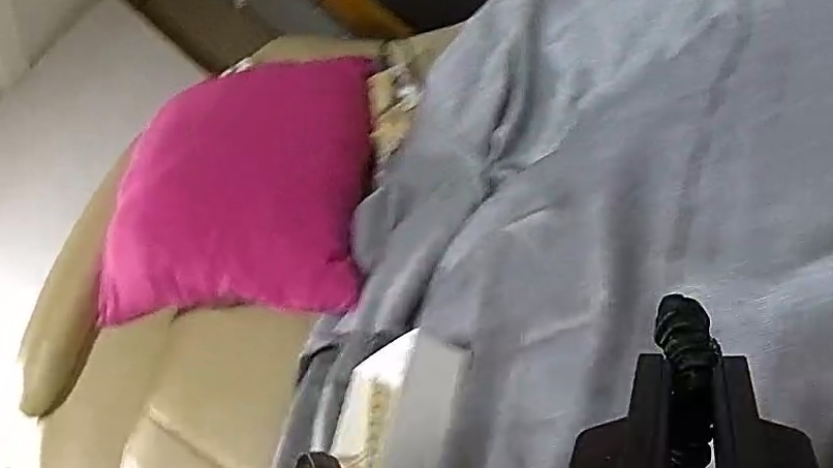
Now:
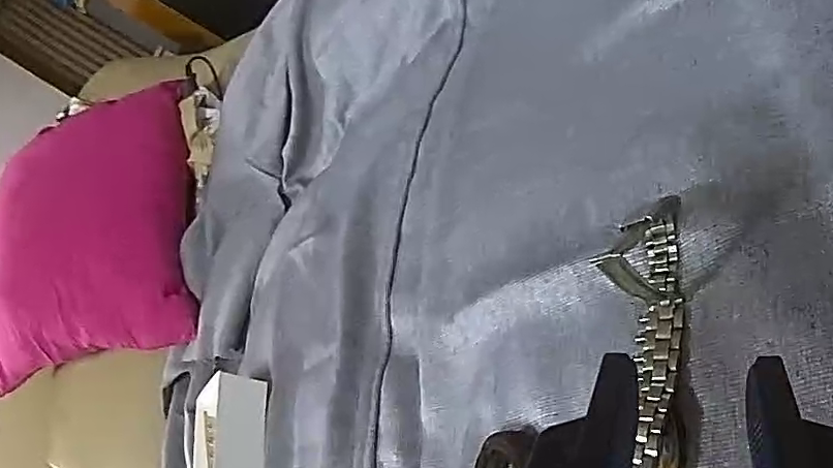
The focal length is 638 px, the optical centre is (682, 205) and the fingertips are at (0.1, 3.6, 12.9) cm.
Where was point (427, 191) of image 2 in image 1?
[728, 164]
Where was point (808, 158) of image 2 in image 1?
out of view
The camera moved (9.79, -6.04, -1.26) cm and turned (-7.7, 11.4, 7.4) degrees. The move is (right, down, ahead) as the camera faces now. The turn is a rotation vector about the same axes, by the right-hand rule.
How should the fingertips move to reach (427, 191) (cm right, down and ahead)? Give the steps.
In image 1: (728, 164)
Lens distortion: too large to triangulate
Estimated depth ≈ 34.8 cm
Right of the camera ≈ -14.7 cm
Down from the camera ≈ -0.8 cm
Offset = (right, down, depth) - fingertips = (-14.7, -0.8, 34.8) - (0.1, 3.6, 12.9) = (-14.8, -4.4, 21.9) cm
Between the fingers? no
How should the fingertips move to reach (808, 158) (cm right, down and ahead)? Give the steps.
In image 1: out of view, so can't triangulate
Estimated depth ≈ 18.5 cm
Right of the camera = (x - centre x) × depth / focal length = (808 - 682) × 18.5 / 638 = 3.7 cm
Down from the camera = (y - centre y) × depth / focal length = (158 - 205) × 18.5 / 638 = -1.4 cm
Offset = (right, down, depth) - fingertips = (3.7, -1.4, 18.5) - (0.1, 3.6, 12.9) = (3.6, -5.0, 5.6) cm
Between the fingers? no
